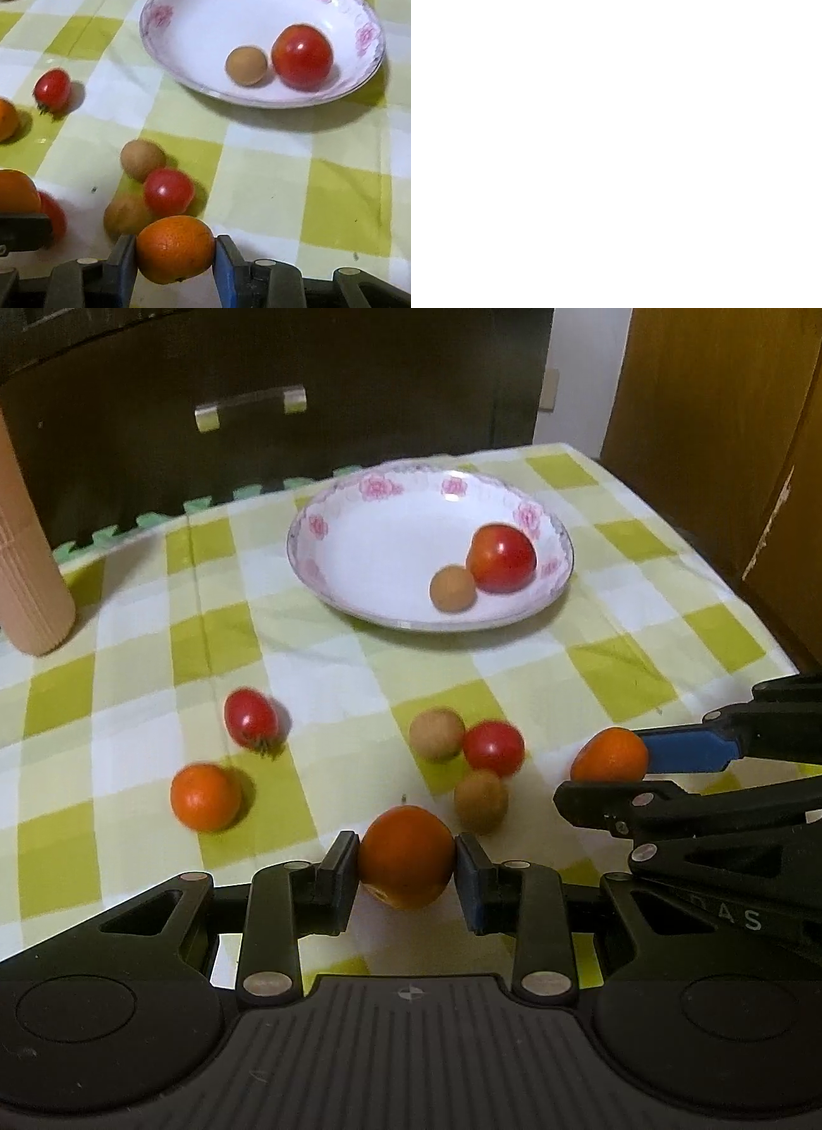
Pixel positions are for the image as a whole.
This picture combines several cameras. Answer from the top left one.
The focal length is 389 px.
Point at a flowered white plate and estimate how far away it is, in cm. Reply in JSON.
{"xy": [201, 27], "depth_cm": 30.5}
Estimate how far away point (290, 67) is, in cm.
24.2
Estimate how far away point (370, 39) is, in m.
0.254
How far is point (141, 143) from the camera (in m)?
0.228
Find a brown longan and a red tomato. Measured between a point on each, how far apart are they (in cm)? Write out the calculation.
Brown longan: at (246, 65), depth ≈ 25.0 cm
Red tomato: at (302, 57), depth ≈ 23.4 cm
Difference across the image ≈ 3.4 cm
Depth difference = 25.0 - 23.4 = 1.6 cm
Distance = √(difference across the image² + depth difference²) = √(3.4² + 1.6²) = 3.8 cm
